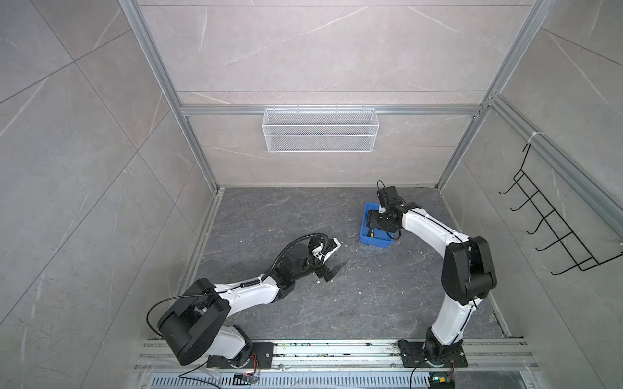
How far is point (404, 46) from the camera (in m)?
0.785
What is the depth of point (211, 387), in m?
0.699
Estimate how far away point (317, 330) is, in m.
0.800
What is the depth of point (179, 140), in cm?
98.9
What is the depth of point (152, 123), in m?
0.812
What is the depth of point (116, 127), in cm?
66.6
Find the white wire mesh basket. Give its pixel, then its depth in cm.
(282, 134), 95.9 cm
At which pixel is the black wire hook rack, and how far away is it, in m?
(551, 228), 0.680 m
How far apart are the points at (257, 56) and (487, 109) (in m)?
0.886
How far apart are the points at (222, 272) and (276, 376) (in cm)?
42.0
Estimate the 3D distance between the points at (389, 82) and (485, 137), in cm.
46.3
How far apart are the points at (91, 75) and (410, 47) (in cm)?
91.9
